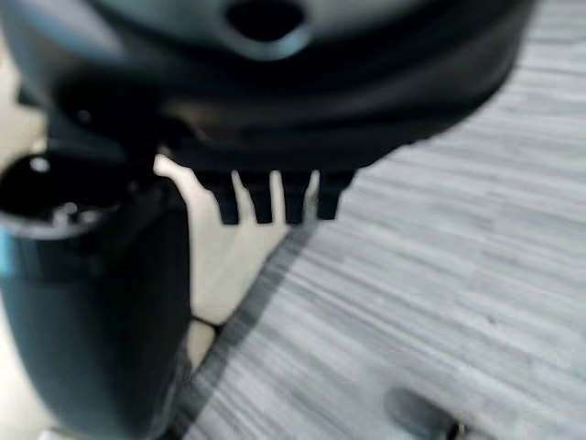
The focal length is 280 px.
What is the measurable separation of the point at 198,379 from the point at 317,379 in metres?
0.31

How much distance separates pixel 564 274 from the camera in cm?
50.7

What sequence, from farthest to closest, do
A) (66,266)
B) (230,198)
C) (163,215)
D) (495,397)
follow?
(495,397), (230,198), (163,215), (66,266)

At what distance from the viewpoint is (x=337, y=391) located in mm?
560

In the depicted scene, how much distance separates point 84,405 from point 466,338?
0.60m

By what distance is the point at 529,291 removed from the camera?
0.52 meters

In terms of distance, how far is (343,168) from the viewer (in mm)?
82

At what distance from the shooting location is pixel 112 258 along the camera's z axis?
6.7 cm

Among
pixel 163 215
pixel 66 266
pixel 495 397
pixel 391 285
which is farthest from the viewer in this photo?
pixel 391 285

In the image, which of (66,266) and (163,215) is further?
(163,215)

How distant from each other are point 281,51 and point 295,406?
665mm

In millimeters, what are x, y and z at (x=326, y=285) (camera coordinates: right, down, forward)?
(82, 139, 672)

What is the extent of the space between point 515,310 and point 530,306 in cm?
2.6

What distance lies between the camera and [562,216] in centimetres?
54.8

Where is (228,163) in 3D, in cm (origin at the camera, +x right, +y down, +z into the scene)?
(-1.8, -1.8, 7.7)

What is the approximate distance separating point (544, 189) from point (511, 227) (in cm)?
11.4

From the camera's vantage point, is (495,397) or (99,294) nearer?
(99,294)

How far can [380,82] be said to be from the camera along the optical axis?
0.164 ft

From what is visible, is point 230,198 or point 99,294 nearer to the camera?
point 99,294

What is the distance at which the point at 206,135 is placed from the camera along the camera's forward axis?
65mm

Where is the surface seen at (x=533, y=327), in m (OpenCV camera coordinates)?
(0.430, 0.177, 0.491)

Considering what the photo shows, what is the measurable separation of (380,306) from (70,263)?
2.016ft

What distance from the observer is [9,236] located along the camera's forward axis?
2.19 inches
